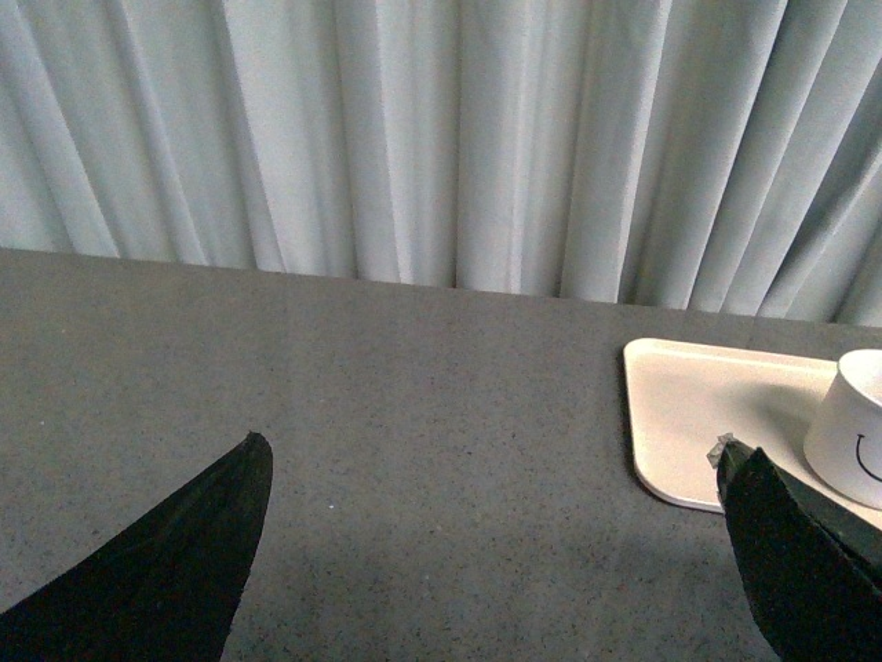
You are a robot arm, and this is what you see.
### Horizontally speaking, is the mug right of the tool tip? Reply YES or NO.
YES

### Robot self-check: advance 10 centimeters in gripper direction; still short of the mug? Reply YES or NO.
YES

